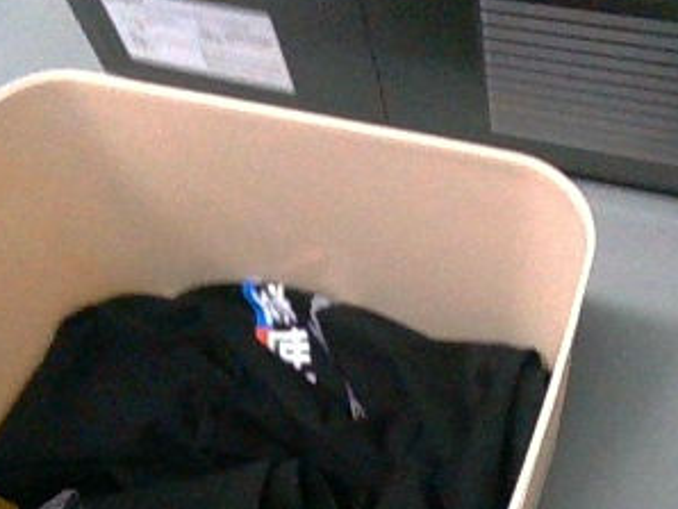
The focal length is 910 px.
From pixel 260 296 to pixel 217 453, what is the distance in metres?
0.118

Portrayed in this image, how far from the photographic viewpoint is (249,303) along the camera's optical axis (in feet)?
2.045

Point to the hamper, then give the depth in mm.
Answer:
(167, 194), 562 mm

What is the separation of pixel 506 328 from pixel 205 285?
21.8 cm

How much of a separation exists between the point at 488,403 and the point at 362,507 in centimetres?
9.7

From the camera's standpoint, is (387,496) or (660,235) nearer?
(387,496)

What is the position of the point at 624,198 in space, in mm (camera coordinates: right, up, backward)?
(221, 43, -696)

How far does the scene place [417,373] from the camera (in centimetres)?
54.6

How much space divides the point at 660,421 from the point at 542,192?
0.242 m

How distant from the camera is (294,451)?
565 mm

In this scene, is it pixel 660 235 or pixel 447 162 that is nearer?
pixel 447 162

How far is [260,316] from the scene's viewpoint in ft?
2.020

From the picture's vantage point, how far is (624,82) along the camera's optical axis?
610 millimetres

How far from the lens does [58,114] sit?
1.721ft

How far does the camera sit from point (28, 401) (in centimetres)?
58.8

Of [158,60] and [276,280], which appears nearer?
[276,280]

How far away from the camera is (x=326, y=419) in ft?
1.852

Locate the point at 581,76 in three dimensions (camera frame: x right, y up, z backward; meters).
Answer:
(0.165, 0.122, -0.619)
